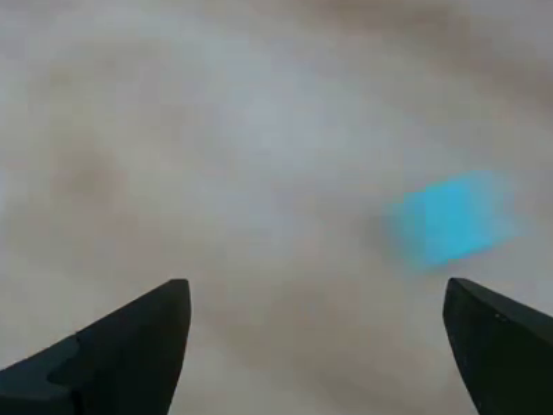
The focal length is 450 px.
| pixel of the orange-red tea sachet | not in frame |
